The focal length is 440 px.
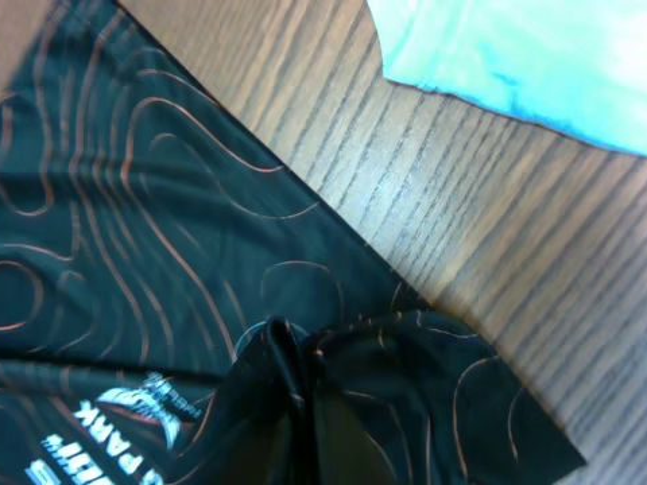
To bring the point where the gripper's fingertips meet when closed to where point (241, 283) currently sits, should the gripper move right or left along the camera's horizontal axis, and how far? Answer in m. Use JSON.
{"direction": "left", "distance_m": 0.035}

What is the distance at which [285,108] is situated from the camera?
20.1 centimetres

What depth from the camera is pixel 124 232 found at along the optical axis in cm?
22.7

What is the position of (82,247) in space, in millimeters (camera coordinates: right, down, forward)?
(-133, 3, 235)

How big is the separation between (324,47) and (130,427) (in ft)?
0.712

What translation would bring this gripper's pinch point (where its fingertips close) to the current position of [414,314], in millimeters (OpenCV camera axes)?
(42, -5, 89)

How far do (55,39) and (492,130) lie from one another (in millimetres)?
235

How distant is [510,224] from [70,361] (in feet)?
0.781

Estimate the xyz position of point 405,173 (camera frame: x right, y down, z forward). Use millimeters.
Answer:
(35, -30, 188)

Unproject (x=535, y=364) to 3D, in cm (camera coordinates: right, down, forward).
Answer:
(8.4, 4.9, 17.8)

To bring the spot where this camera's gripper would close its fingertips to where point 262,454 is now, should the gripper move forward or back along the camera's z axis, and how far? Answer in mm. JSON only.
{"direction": "back", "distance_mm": 34}

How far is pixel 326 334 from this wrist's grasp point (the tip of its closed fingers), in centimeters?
10.0

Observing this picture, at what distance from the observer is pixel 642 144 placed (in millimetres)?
162

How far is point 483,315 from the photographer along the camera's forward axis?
182mm

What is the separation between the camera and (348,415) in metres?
0.073

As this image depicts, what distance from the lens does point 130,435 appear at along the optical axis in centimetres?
23.0

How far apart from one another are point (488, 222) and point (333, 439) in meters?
0.138

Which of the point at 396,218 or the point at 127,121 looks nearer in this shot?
the point at 396,218

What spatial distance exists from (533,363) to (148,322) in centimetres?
18.1

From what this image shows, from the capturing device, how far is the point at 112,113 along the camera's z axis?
0.226 m

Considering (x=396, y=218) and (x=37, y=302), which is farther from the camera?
(x=37, y=302)

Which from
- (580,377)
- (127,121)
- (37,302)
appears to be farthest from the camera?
(37,302)

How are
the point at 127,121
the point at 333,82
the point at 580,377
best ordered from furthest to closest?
the point at 127,121 → the point at 333,82 → the point at 580,377

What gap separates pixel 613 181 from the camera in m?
0.168

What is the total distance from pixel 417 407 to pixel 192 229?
0.434 feet

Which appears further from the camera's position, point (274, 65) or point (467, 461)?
point (274, 65)

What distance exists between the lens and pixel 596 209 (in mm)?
170
